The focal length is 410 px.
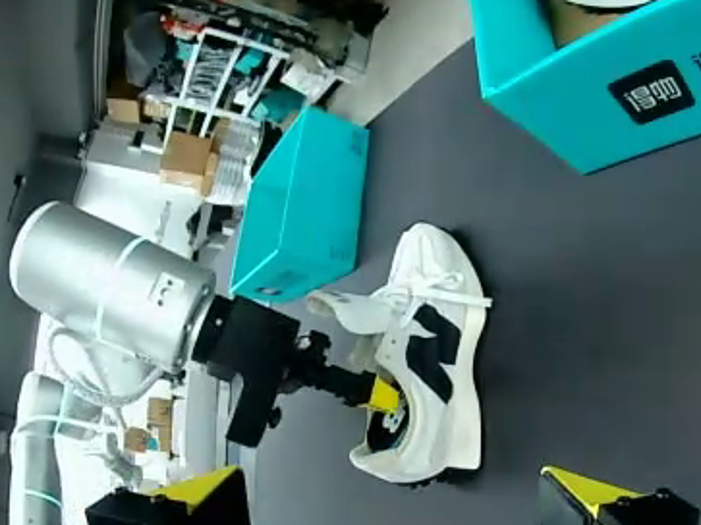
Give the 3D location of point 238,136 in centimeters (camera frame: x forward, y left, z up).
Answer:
(300.1, 88.1, 100.5)

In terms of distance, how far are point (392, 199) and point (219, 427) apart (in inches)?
49.42

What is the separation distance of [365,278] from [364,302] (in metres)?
0.273

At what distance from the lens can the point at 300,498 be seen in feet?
2.269

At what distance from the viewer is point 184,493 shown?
0.078 metres

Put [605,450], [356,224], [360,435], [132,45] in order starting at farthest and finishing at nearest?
[132,45], [356,224], [360,435], [605,450]

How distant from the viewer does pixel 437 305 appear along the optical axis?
39.5 centimetres

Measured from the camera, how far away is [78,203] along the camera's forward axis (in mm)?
4283

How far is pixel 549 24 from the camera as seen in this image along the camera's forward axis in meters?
0.397

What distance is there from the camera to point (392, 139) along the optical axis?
69.2 centimetres

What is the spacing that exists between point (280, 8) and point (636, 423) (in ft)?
12.227

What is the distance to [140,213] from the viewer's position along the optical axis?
15.023 ft

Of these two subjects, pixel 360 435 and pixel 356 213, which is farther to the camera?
pixel 356 213

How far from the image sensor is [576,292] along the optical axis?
0.315m

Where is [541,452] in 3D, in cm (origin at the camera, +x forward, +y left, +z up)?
(29.8, -16.7, -16.4)

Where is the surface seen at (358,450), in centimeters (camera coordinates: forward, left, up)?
(36.1, -0.5, -18.0)

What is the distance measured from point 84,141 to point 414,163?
17.540 feet

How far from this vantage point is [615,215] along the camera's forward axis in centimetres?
29.6

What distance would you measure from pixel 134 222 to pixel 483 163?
4.959 meters

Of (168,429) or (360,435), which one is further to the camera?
(168,429)

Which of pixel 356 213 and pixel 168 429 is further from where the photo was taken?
pixel 168 429

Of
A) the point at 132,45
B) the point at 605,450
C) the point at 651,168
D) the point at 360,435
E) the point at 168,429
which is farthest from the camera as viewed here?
the point at 168,429

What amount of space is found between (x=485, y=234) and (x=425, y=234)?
6.7 cm
